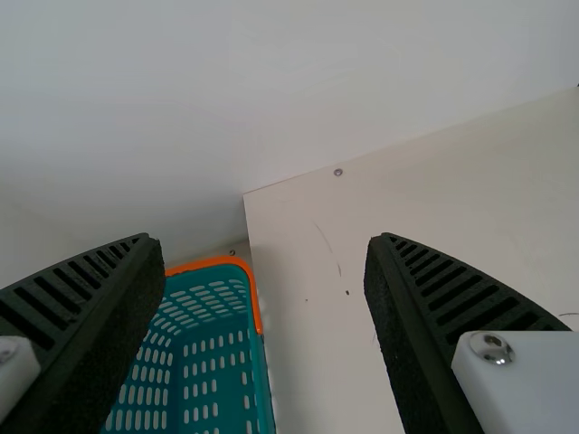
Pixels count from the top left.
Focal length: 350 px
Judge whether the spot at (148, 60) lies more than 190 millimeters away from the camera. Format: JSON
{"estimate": true}

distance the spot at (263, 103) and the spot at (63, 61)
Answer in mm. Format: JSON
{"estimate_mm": 235}

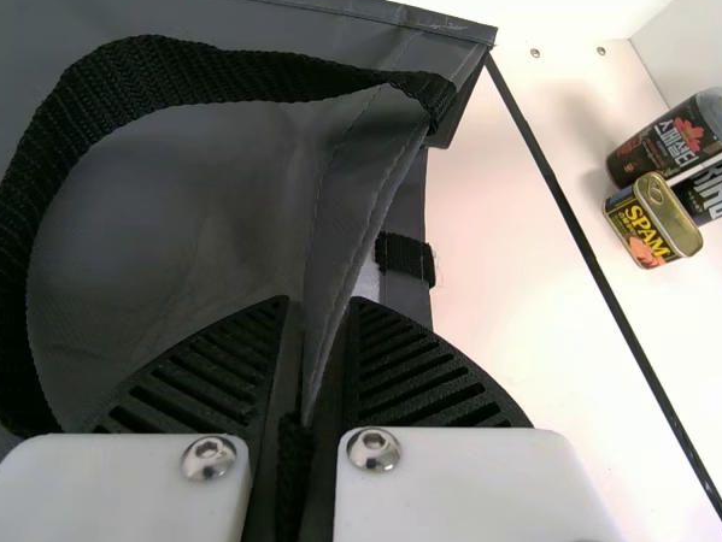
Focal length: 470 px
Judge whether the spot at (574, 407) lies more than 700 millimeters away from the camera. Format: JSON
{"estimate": false}

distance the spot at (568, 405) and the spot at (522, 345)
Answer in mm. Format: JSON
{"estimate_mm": 68}

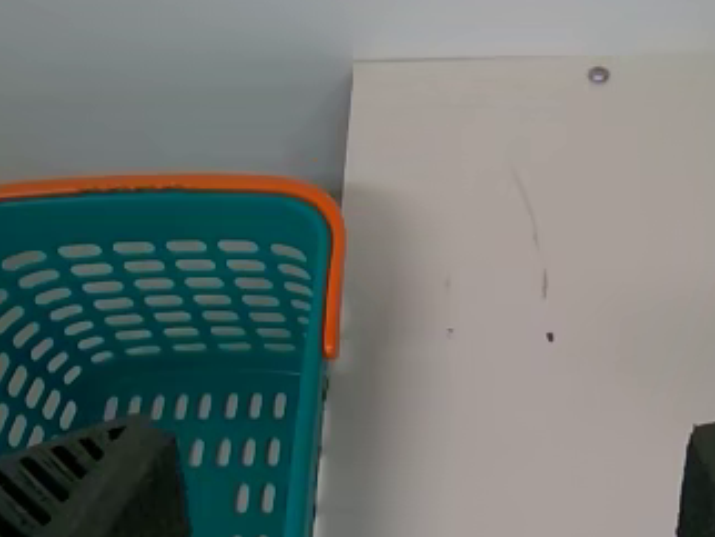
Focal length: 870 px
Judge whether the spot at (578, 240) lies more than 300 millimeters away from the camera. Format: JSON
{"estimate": true}

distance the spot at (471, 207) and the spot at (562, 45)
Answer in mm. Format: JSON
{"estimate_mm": 144}

